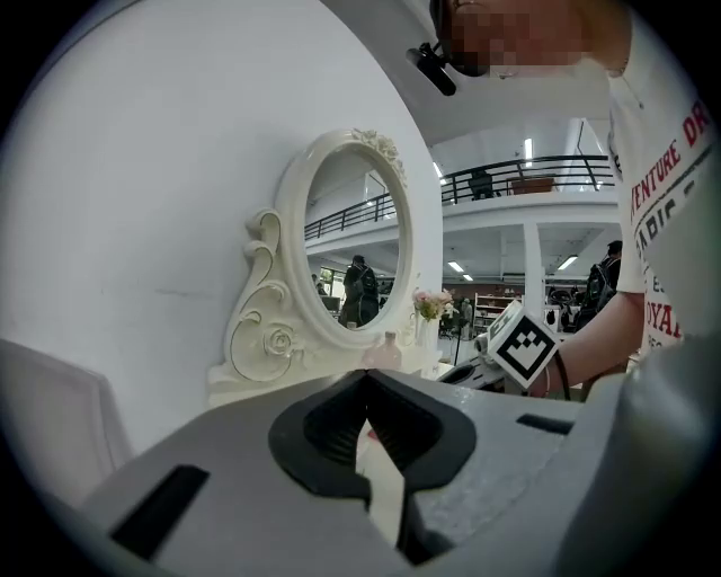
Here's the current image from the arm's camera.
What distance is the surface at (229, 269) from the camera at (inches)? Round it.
10 inches
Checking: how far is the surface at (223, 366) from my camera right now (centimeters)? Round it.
23 centimeters
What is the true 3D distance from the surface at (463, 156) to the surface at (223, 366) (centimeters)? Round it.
557 centimeters
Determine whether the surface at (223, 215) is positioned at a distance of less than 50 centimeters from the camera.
yep
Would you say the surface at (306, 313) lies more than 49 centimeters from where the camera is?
nope
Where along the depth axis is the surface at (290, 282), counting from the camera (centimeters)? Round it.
31 centimeters
